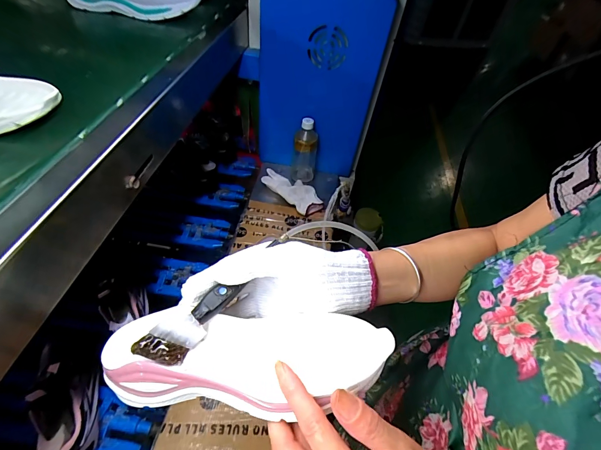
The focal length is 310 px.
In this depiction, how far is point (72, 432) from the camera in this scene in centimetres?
43.0

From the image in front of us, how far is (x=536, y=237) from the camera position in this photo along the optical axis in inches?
8.64

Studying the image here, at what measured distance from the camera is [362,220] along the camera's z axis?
0.865 meters

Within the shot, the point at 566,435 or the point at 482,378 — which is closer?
the point at 566,435

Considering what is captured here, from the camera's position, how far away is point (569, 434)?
14.9 cm

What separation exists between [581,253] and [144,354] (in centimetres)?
31.0

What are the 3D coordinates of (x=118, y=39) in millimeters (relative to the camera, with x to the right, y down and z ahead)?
(-366, -372, 620)

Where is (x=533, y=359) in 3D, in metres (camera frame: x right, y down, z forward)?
(0.132, 0.076, 0.175)

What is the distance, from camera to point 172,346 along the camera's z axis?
0.255m

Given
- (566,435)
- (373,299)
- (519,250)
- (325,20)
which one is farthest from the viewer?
(325,20)

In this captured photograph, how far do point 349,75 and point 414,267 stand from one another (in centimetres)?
57.7

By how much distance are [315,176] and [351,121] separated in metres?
0.184

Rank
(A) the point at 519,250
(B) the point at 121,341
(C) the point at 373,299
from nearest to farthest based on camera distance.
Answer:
(A) the point at 519,250 → (B) the point at 121,341 → (C) the point at 373,299

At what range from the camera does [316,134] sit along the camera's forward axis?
32.25 inches

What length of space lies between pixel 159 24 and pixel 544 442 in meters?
0.755

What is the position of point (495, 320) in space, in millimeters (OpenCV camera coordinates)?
(131, 64, 208)

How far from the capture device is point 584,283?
0.553 feet

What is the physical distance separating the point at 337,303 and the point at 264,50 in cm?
60.7

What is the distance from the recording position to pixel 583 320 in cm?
16.1

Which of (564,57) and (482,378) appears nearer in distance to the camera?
(482,378)

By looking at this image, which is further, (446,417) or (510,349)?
(446,417)

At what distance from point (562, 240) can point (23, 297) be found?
75.5 centimetres

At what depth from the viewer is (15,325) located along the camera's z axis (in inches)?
12.29
